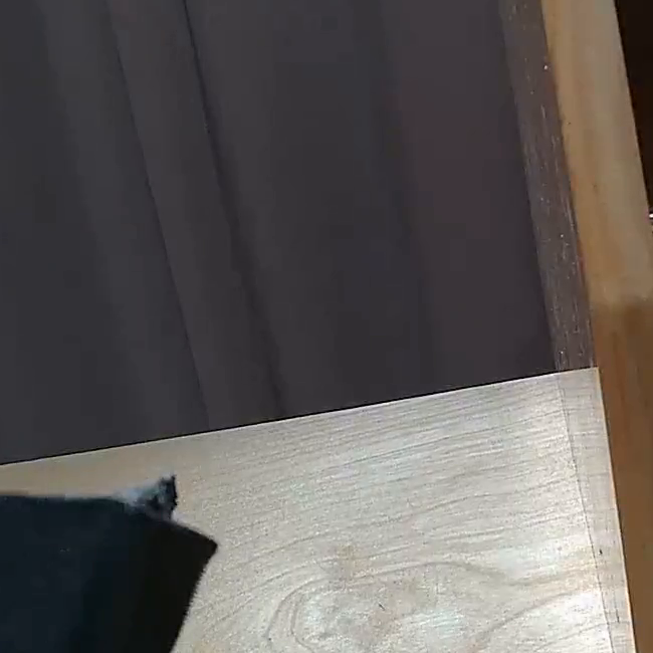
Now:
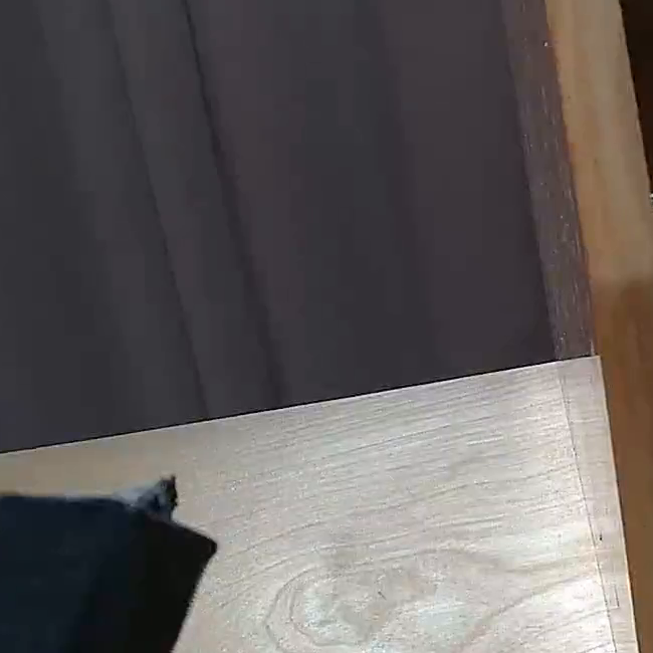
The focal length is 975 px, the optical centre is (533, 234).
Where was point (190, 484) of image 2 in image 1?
[190, 491]
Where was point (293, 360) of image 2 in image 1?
[294, 369]
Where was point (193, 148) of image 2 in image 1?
[194, 158]
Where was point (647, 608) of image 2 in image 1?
[647, 624]
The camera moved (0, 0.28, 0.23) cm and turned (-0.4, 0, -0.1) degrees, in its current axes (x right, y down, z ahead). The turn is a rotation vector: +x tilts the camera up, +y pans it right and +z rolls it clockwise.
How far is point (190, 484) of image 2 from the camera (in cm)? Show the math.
In image 1: (190, 491)
Lens distortion: too large to triangulate
Estimated depth: about 48.1 cm
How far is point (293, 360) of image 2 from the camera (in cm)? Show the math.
In image 1: (294, 369)
Lens distortion: small
Without the rotation = (294, 369) rotated by (0.4, 0, 0.1) degrees = (294, 362)
Disparity in y = 362 - 360 = 2 px, too small to triangulate
Estimated depth: about 114.7 cm
